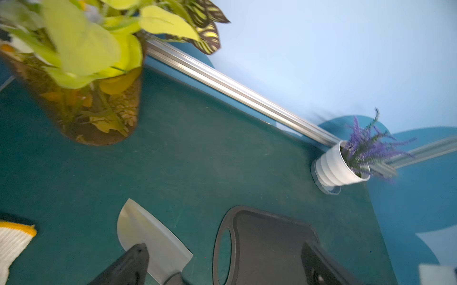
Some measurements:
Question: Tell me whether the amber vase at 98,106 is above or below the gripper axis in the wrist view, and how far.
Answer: Approximately 33 mm up.

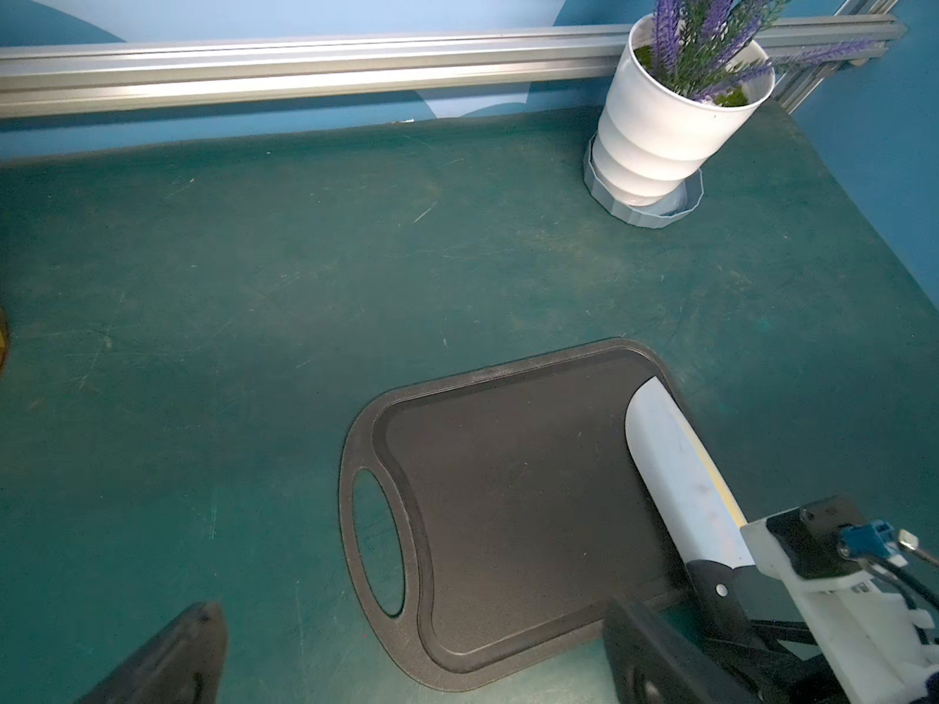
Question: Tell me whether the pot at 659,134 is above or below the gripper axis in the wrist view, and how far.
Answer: Approximately 106 mm up.

